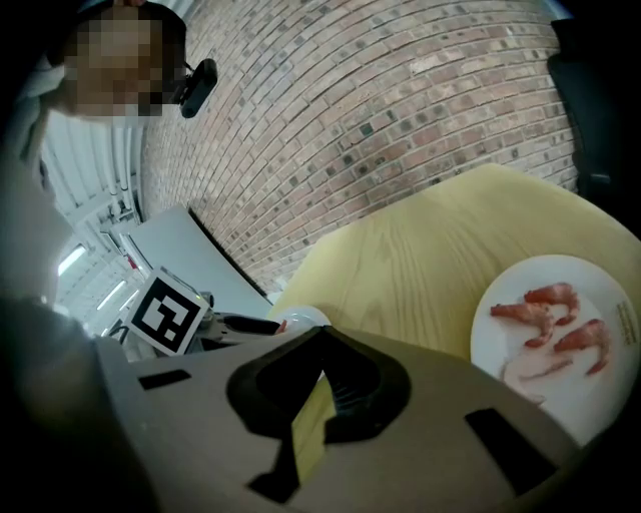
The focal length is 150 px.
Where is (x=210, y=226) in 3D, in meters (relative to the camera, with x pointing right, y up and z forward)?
(-0.953, 0.208, 1.115)

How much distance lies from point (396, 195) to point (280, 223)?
62.0cm

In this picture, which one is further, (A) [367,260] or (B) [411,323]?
(A) [367,260]

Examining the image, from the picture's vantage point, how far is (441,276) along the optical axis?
0.493 feet

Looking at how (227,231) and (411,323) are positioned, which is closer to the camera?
(411,323)

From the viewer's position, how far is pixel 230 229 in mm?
1042

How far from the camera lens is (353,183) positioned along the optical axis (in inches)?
23.62

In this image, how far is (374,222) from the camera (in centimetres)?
39.2

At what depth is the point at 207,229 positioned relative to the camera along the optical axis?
115.8 cm

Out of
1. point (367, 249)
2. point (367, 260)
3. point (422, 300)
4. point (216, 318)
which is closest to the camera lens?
point (422, 300)

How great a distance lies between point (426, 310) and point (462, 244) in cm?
10.9

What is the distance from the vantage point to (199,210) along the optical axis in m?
1.044

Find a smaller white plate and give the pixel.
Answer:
(601, 395)

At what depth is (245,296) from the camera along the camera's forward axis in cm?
125.2

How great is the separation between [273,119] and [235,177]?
40.2cm

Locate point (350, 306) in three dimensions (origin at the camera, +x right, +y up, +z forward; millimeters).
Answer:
(40, -79, 207)

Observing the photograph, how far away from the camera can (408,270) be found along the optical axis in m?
0.193

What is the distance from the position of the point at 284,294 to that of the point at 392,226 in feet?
0.996
